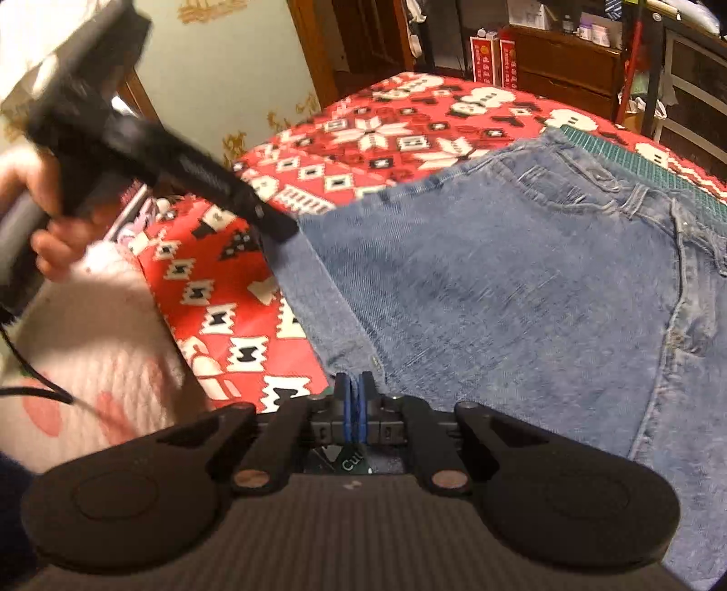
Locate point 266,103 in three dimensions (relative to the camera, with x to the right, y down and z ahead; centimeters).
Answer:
(-34.3, -79.2, 118.0)

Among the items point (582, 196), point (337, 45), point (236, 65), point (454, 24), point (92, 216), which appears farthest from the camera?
point (337, 45)

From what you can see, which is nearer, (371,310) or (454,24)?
(371,310)

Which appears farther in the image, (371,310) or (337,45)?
(337,45)

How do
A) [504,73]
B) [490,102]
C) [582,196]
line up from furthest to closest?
[504,73], [490,102], [582,196]

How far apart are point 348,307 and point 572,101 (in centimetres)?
148.3

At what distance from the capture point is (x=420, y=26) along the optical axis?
123.3 centimetres

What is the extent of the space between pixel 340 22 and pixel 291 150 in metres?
2.368

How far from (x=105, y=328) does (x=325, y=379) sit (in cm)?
18.4

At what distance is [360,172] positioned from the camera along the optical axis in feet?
1.058

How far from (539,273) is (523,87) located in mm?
1517

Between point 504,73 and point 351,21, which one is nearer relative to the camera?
point 504,73

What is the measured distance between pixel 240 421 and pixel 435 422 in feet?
0.157

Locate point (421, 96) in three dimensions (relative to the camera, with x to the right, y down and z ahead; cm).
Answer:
(10.6, -30.2, 43.2)

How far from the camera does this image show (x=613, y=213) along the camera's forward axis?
0.660 ft

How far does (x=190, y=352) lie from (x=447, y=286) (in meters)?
0.186

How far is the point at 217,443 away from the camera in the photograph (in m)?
0.063

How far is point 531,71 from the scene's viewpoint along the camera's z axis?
1073mm

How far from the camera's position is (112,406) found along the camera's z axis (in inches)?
7.09

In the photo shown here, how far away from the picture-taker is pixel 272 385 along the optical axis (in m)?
0.198

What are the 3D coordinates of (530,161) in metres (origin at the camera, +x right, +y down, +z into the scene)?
(0.163, -0.124, 0.257)

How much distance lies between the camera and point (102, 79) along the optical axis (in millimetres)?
119

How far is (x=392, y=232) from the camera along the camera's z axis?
244 mm
